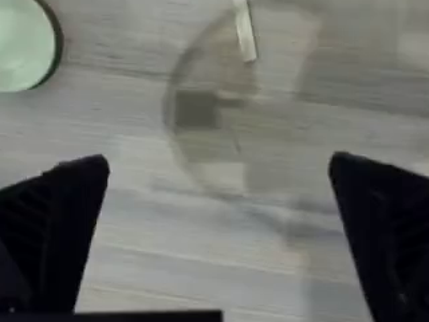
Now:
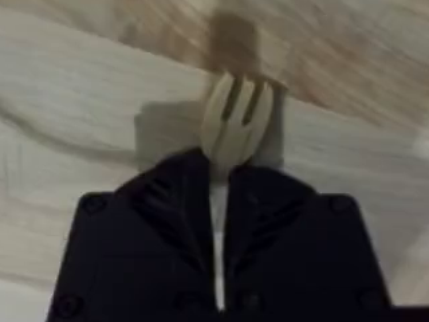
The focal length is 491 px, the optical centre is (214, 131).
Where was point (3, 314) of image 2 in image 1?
[129, 107]
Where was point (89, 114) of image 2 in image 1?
out of view
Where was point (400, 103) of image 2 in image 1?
out of view
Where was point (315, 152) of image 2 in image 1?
out of view
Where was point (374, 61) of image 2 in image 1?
out of view
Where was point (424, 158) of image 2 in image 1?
out of view
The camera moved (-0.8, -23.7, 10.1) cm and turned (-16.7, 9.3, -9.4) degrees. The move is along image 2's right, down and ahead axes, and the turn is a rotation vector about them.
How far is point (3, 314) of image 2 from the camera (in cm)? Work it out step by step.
Same point in image 1: (129, 107)
Lens distortion: small
With the camera's turn undone = (129, 107) rotated by (16.7, -9.3, 9.4) degrees = (53, -70)
Disparity in y = -70 − 314 = -384 px
Pixels from centre = -70 − 131 = -201 px
Depth = (focal length × move down − pixels from centre × move ahead) / disparity = (491 × (-23.7) − (-201) × 10.1) / (-384) = (-11636.7 − (-2030.1)) / (-384) = -9606.6 / (-384) = 25.0 cm
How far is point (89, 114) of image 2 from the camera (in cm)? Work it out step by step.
Same point in image 1: out of view, so can't triangulate
Depth ≈ 19.6 cm
